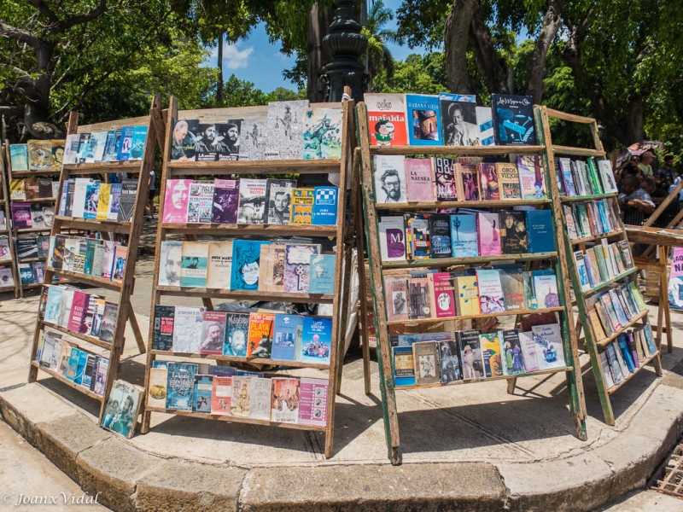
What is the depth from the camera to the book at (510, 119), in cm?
325.8
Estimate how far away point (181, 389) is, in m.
3.170
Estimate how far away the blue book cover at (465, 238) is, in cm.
312.1
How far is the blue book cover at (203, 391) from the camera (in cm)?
313.7
